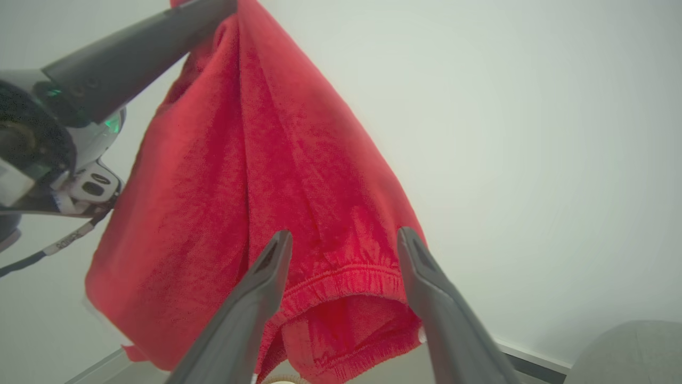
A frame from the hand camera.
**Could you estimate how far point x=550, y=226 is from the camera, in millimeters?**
It's roughly 498 mm from the lens.

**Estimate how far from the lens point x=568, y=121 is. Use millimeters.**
Close to 429 mm.

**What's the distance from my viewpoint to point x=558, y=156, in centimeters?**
45.4 cm, roughly.

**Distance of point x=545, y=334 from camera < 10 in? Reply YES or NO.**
NO

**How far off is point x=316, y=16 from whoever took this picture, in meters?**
0.613 m, roughly.

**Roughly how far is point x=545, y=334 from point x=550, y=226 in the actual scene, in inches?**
Roughly 10.4 in in a straight line.

